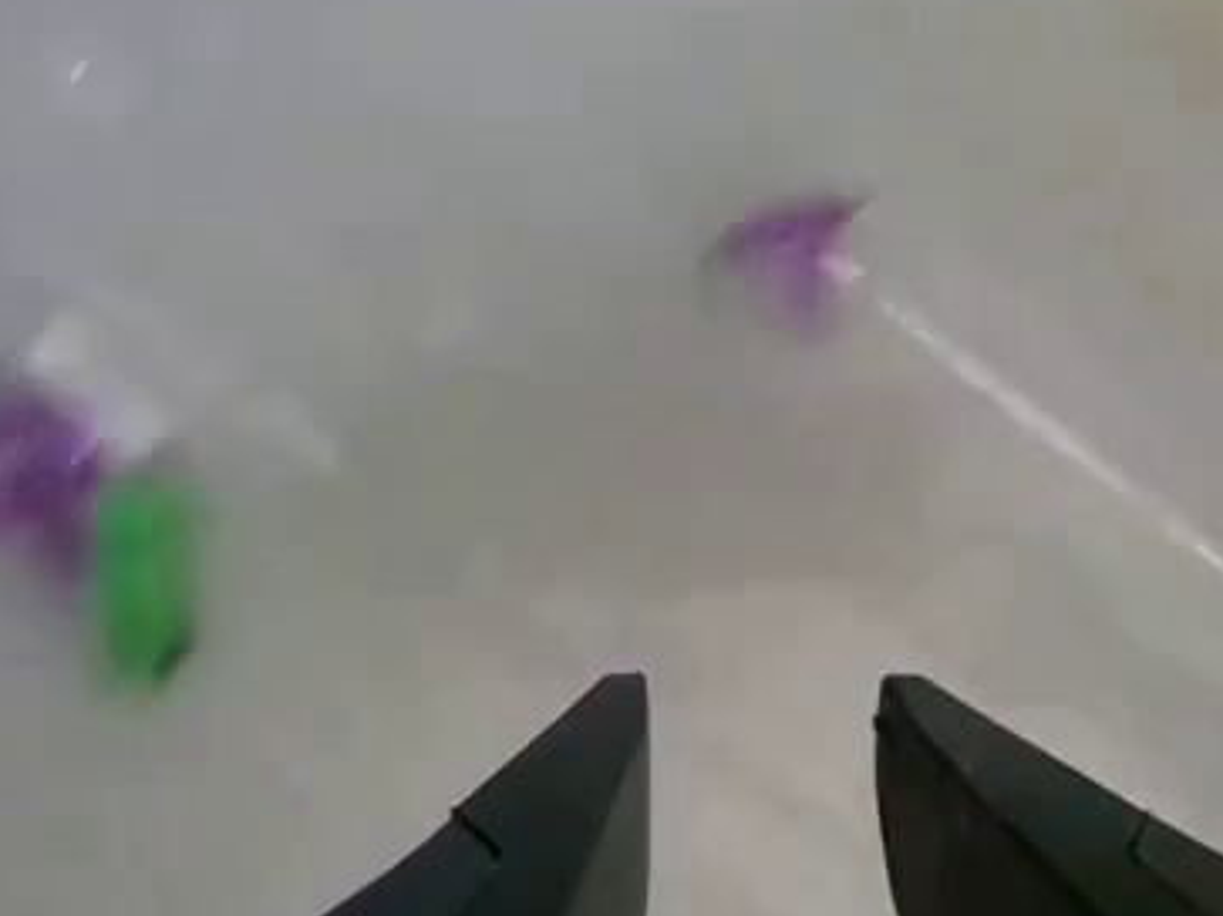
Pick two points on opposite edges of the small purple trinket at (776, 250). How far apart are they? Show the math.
Real size ≈ 1.8 cm
Endpoints: (723, 235), (830, 266)
Size in pixels = √((830 − 723)² + (266 − 235)²) = 111 px
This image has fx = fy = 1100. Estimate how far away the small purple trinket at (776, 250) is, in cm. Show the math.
Depth = focal length × real size ÷ size in pixels = 1100 × 1.8 ÷ 111 = 17.8 cm
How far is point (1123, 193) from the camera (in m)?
0.180
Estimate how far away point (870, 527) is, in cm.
18.9
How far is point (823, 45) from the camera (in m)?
0.174
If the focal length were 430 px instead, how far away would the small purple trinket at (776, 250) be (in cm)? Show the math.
Depth = focal length × real size ÷ size in pixels = 430 × 1.8 ÷ 111 = 7.0 cm
